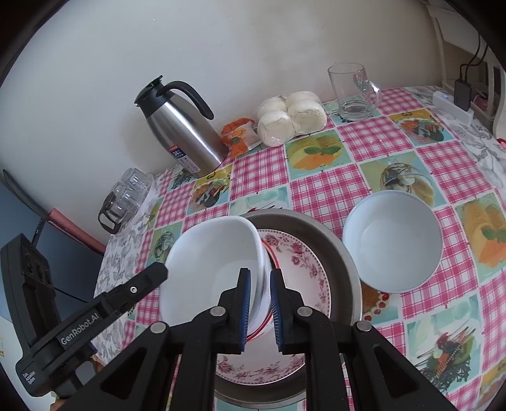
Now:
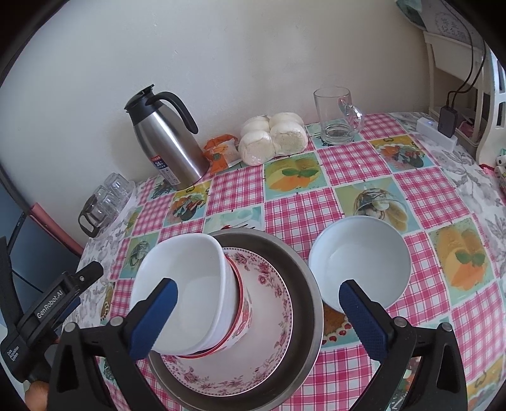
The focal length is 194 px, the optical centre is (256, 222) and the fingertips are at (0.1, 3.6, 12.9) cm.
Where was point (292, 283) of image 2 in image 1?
[327, 262]
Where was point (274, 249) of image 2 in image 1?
[306, 228]
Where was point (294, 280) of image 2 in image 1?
[329, 259]
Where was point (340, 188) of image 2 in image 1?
[365, 164]
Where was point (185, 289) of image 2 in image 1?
[218, 275]
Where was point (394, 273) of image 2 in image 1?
[425, 249]
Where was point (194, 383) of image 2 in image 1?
[229, 373]
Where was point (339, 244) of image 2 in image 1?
[371, 220]
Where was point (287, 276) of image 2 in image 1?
[321, 255]
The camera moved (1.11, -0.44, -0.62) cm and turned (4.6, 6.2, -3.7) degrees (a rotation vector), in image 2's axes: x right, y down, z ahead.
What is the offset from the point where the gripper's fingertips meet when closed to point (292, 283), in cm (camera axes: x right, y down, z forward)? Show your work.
Same point in image 1: (327, 262)
Lens distortion: too large to triangulate
Estimated depth ≈ 18.4 cm
Right of the camera ≈ 3.6 cm
Down from the camera ≈ 6.1 cm
Offset = (right, down, depth) - fingertips = (3.6, 6.1, 18.4) - (0.1, 3.6, 12.9) = (3.5, 2.5, 5.5) cm
Between the fingers? no
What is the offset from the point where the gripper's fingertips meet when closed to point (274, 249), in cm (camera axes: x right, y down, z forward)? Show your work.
Same point in image 1: (306, 228)
Lens distortion: small
With the camera's turn undone = (306, 228) rotated by (-4.6, -6.2, 3.7) degrees = (283, 246)
Parallax in x = 283 - 274 = 9 px, too small to triangulate
Estimated depth ≈ 21.7 cm
Right of the camera = (x - centre x) * depth / focal length = (274 - 256) * 21.7 / 194 = 2.0 cm
Down from the camera = (y - centre y) * depth / focal length = (249 - 222) * 21.7 / 194 = 3.0 cm
Offset = (right, down, depth) - fingertips = (2.0, 3.0, 21.7) - (0.1, 3.6, 12.9) = (1.9, -0.6, 8.8) cm
Between the fingers? no
